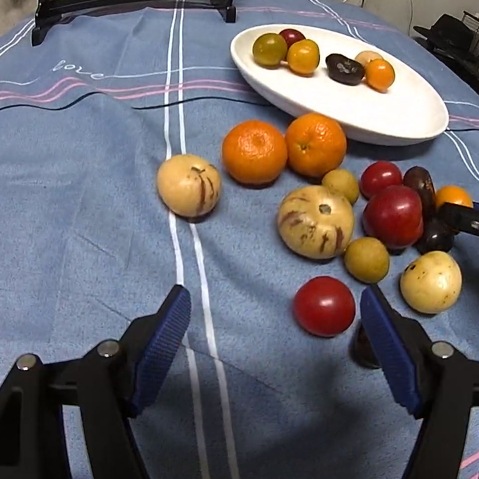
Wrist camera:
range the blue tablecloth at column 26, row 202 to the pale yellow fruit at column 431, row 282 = 263 mm.
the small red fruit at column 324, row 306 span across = 31 mm.
